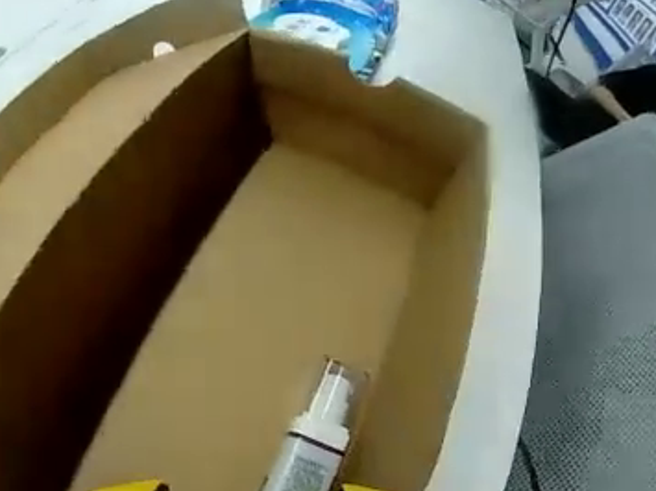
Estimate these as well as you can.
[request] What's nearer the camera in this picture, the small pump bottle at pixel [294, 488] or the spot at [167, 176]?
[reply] small pump bottle at pixel [294, 488]
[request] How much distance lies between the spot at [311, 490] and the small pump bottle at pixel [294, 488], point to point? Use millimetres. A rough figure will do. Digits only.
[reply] 8
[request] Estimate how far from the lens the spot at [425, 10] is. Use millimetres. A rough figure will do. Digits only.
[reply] 526
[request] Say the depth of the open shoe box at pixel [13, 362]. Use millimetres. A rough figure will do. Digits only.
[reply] 104
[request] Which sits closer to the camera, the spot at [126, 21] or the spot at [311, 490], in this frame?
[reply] spot at [311, 490]
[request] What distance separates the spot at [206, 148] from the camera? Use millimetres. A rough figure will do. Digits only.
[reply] 215
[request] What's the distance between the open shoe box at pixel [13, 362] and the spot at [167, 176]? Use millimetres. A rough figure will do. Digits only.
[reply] 117
